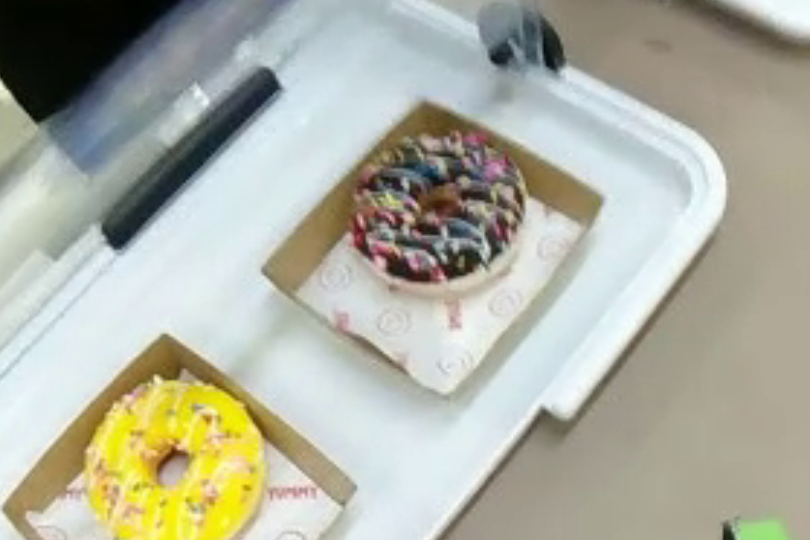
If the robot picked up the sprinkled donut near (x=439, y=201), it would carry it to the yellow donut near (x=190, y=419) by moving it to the left in the frame.
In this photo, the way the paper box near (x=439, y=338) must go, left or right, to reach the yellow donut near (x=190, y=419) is left.
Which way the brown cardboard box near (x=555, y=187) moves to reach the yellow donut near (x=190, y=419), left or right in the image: left.
